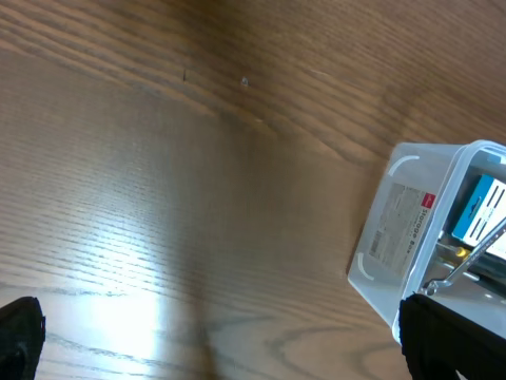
Operator: If I'm looking through this camera, how far away is the container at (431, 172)?
Robot: 29.8cm
Operator: In order to align with the container, should the arm translate left or right?
Robot: right
